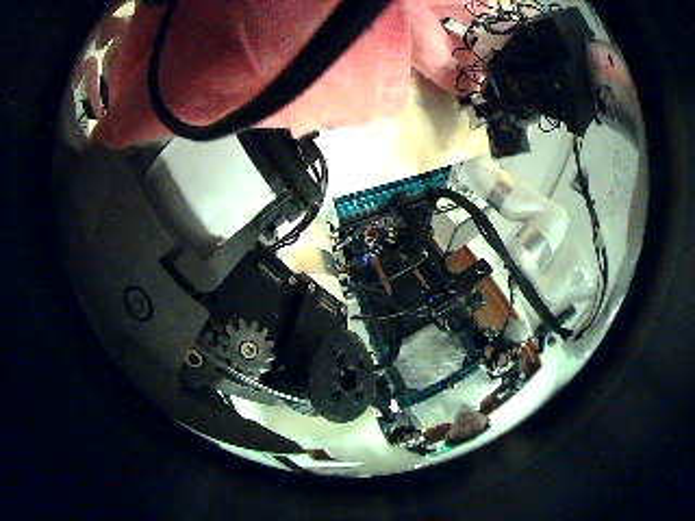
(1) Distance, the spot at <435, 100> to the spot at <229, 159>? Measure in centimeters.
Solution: about 32.9 centimeters
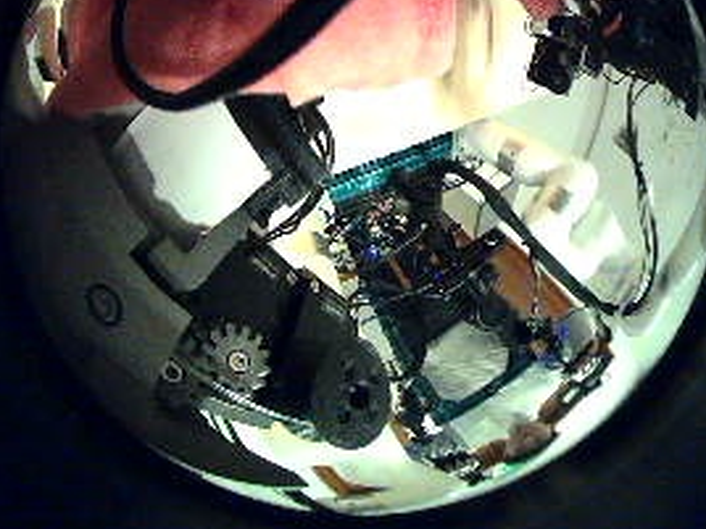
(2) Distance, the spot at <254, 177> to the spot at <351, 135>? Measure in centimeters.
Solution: about 16.6 centimeters
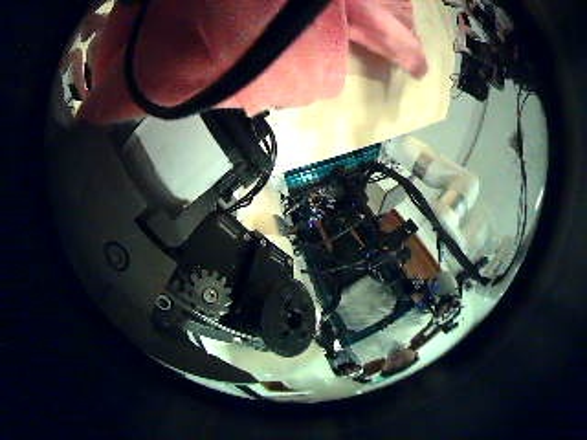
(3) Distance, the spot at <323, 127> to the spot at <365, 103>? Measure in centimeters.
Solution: about 10.5 centimeters
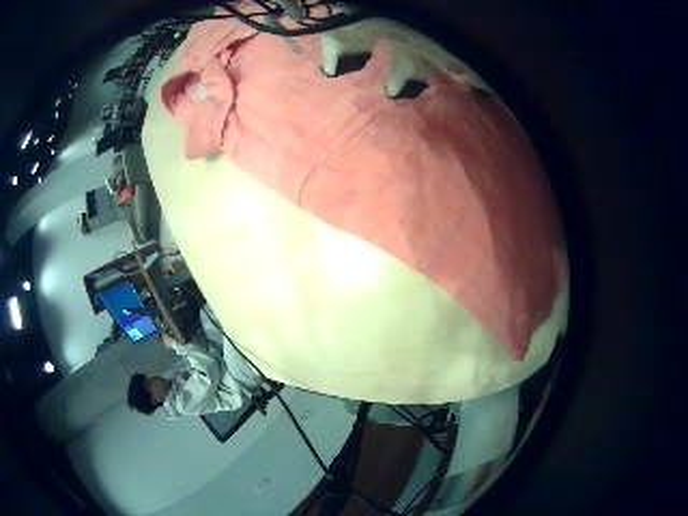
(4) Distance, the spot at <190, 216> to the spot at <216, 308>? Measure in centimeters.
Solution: about 17.7 centimeters
